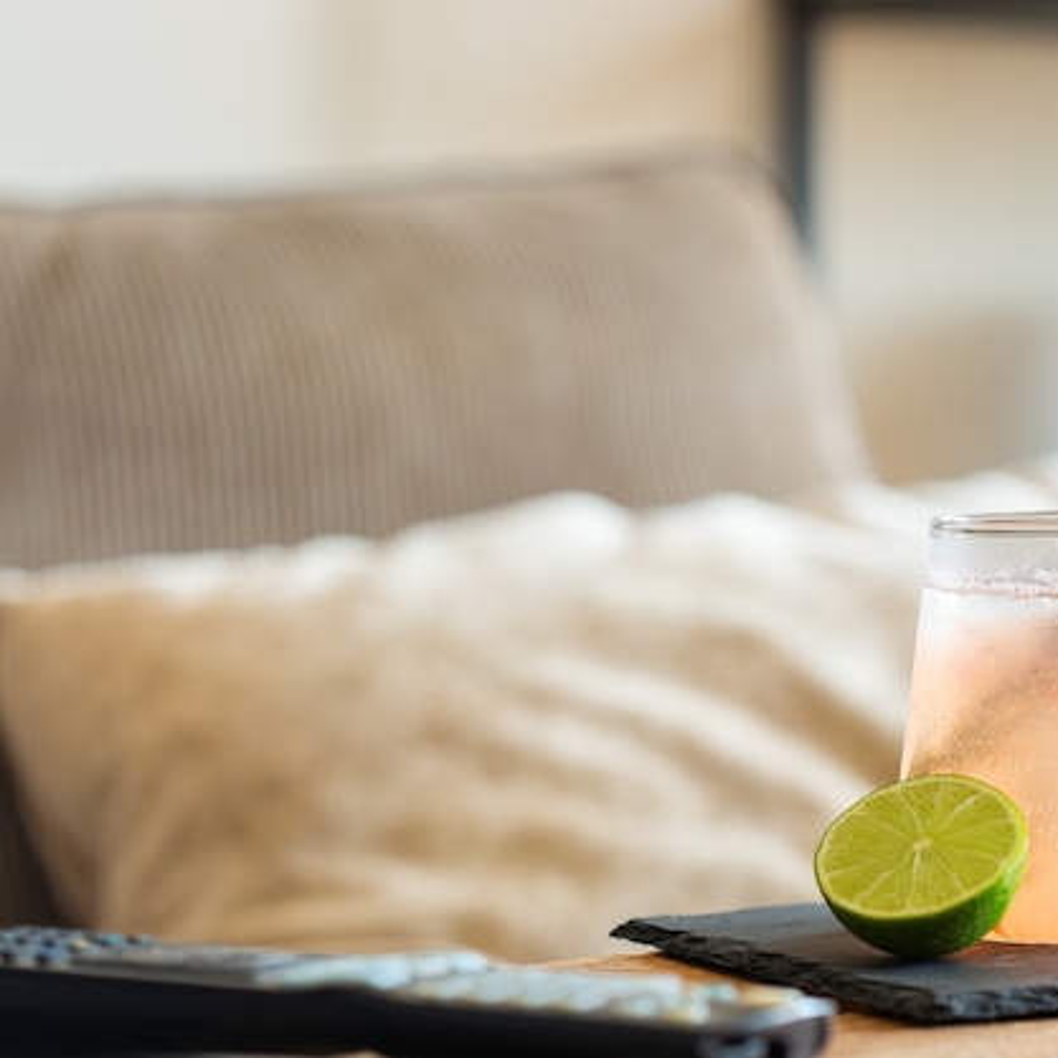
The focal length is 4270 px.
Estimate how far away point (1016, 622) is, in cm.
99.7
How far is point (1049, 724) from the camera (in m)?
0.99
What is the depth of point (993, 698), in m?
1.00
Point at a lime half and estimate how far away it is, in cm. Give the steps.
Position in the image: (922, 863)
Edge pixels: (823, 896), (1023, 830)
Apparent span = √((1023 − 823)² + (896 − 830)²) = 211 px
True span ≈ 4.8 cm
Distance from the camera = focal length × true span / apparent span = 4270 × 4.8 / 211 = 97.1 cm
